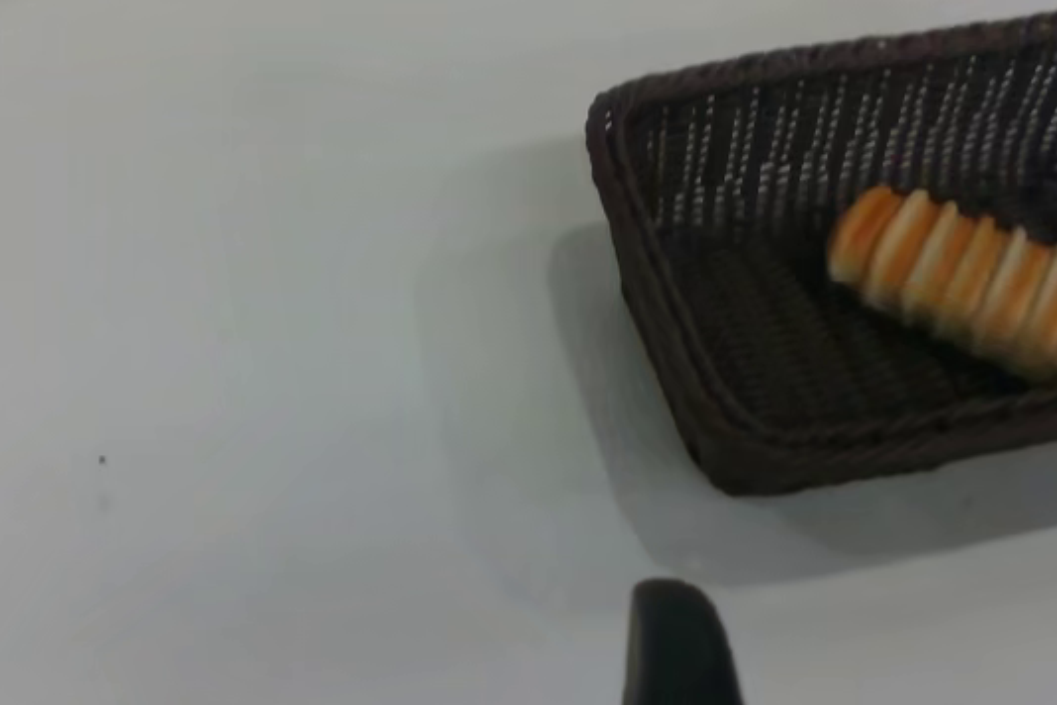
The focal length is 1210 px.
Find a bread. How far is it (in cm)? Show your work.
Pixel: (994, 292)
Edges: (943, 338), (989, 216)
Span in the image = sqrt((989 - 943)**2 + (338 - 216)**2) = 130 px
True span ~ 6.0 cm
Depth = focal length * true span / span in the image = 1210 * 6.0 / 130 = 55.8 cm
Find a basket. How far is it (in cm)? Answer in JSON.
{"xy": [727, 163], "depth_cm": 56.2}
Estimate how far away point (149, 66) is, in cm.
67.4
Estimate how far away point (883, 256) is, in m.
0.54
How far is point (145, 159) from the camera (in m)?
0.64
